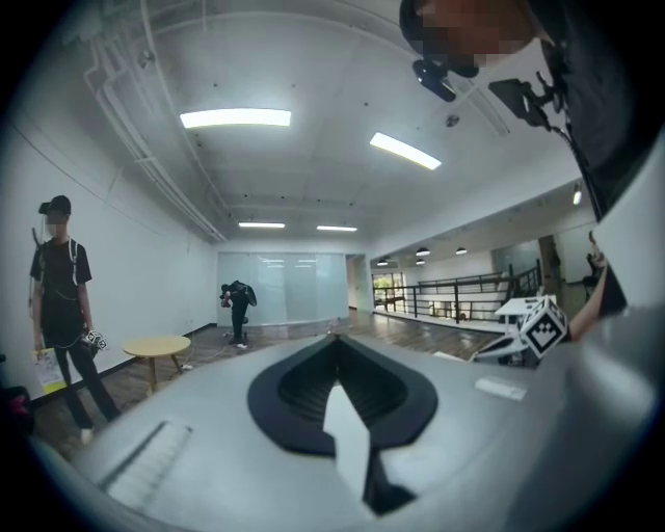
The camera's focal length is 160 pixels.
> Depth order question: does the surface at [298, 148] come after the surface at [453, 246] going away from the camera?
No
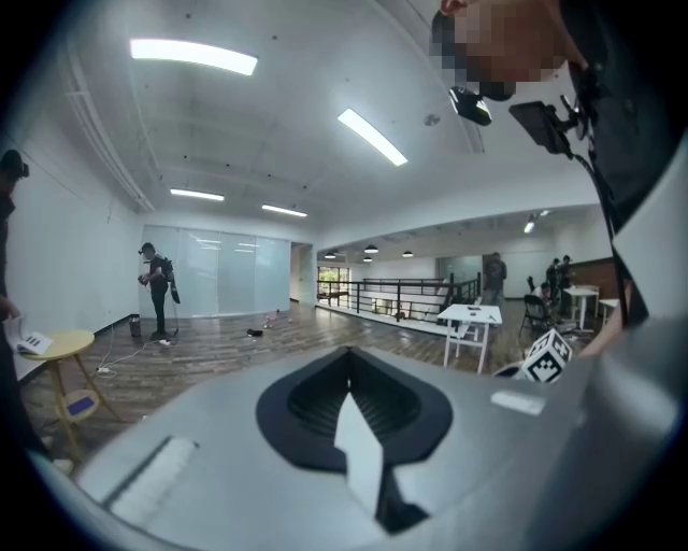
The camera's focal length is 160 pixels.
> Depth order question: does the surface at [442, 362] come after the surface at [194, 258] going away from the camera?
No
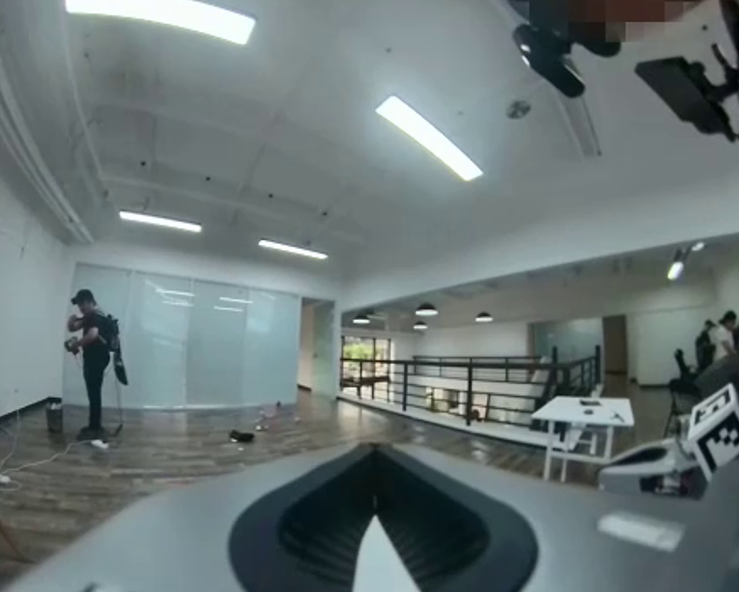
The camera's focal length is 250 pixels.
> Depth order question: does the surface at [333, 352] come after the surface at [503, 406] going away from the camera?
Yes
